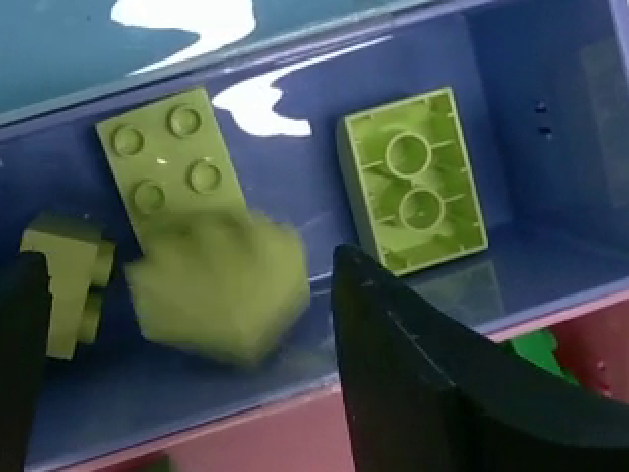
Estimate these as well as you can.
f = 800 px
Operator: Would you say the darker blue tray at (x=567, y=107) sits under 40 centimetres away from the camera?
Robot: Yes.
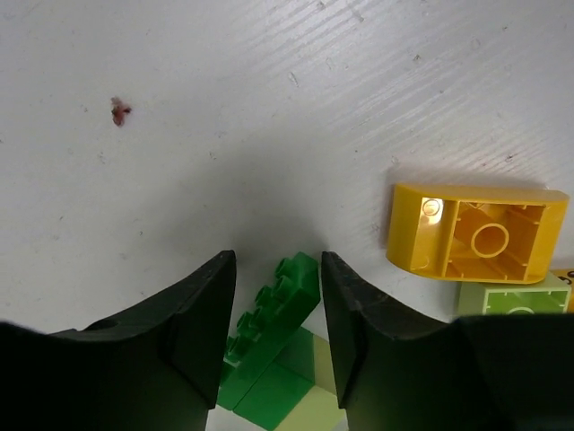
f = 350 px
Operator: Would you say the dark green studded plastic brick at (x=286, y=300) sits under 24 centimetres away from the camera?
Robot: Yes.
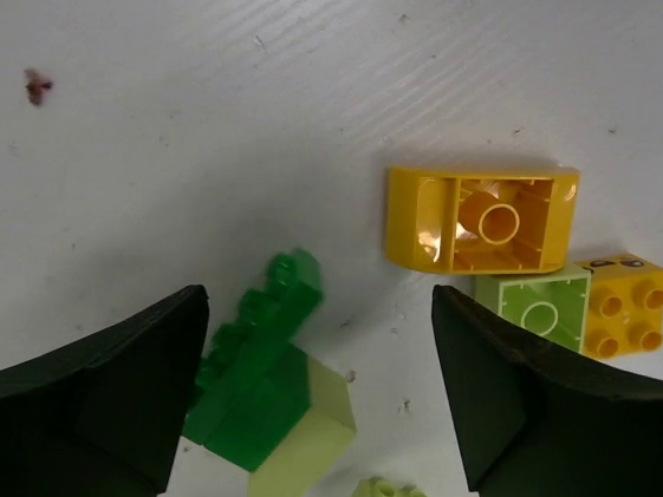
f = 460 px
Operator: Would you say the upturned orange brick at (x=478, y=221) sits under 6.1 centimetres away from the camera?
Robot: No.
